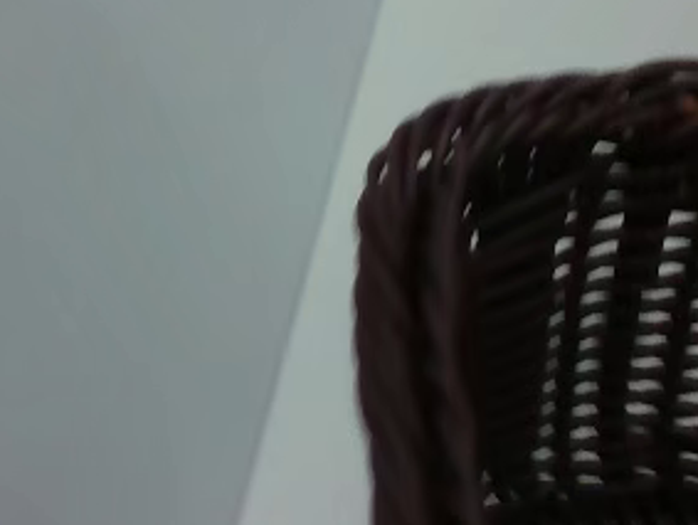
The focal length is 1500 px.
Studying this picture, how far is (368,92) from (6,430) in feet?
0.806

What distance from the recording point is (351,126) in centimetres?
60.7

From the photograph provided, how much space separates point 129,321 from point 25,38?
10.1cm

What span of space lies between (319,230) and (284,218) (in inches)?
1.12

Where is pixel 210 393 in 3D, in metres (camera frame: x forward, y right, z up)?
(0.520, -0.048, -0.045)

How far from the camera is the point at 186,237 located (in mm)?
502

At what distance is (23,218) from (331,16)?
0.688 feet

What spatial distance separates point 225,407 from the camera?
528 mm

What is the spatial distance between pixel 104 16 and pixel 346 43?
16.9cm

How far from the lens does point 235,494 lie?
536 millimetres

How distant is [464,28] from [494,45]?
1.9 centimetres

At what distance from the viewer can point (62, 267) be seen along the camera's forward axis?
0.440 m

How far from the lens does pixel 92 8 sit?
44.8 cm

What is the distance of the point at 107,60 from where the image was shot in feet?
1.496

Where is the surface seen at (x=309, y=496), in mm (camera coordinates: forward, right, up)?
(536, -14, -82)

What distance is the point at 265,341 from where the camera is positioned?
55.3cm

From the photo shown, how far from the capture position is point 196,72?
0.505 m

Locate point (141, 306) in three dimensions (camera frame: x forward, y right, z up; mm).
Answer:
(478, -66, -14)
